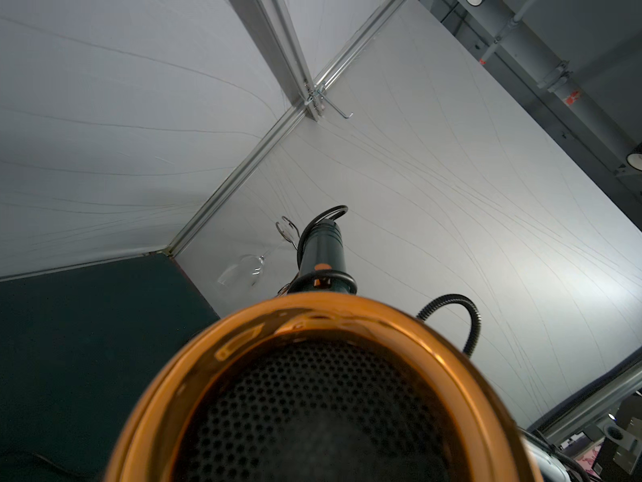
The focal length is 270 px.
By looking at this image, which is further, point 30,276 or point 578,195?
point 578,195

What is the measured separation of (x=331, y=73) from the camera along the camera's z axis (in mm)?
702

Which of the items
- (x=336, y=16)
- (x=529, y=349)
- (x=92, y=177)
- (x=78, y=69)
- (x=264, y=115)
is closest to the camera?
(x=78, y=69)

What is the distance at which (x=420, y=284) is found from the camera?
2.415ft

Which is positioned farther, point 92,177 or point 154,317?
point 154,317

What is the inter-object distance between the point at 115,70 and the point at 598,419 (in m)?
1.175

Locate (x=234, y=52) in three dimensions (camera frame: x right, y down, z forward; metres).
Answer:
(-0.143, -0.291, 0.434)

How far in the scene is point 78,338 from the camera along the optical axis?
1.451ft

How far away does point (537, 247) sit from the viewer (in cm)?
68.8

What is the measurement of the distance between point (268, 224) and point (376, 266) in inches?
12.91

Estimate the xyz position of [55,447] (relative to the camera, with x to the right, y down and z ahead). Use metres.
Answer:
(-0.334, 0.243, 0.342)

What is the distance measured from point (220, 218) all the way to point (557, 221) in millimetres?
897

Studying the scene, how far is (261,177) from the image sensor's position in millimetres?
776

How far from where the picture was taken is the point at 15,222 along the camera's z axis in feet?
1.236

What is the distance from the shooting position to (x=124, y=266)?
0.617 metres

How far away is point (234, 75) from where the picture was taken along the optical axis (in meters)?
0.472

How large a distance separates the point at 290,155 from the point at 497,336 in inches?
28.33

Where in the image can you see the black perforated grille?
[311,397]
